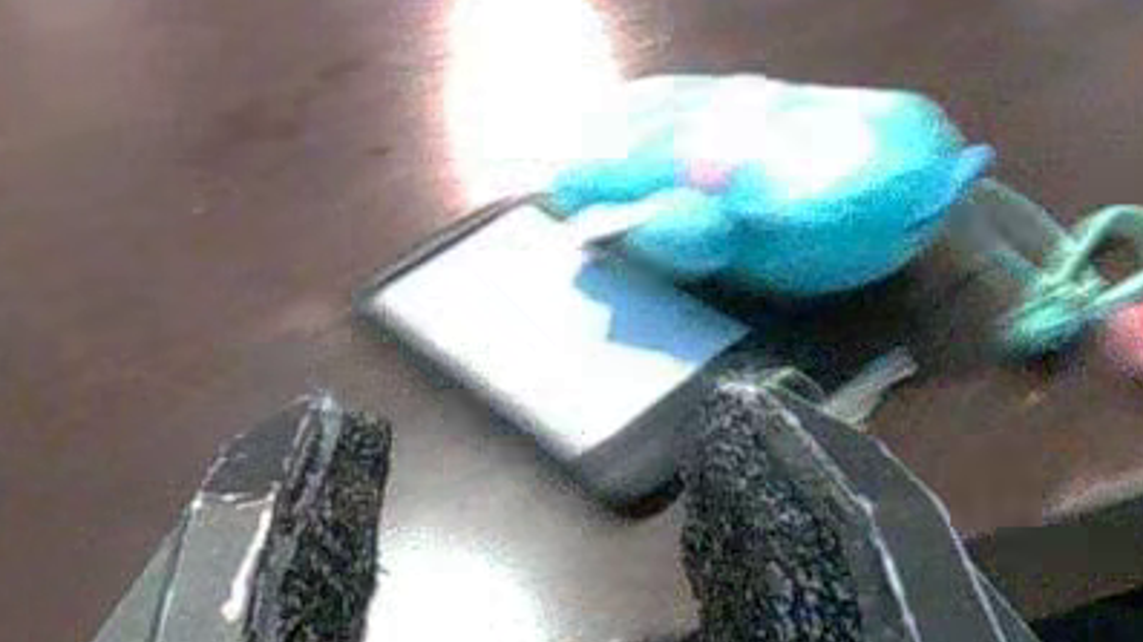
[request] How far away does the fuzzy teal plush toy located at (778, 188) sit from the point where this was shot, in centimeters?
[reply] 26.6 cm
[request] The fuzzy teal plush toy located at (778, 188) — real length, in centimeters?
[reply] 9.3 cm
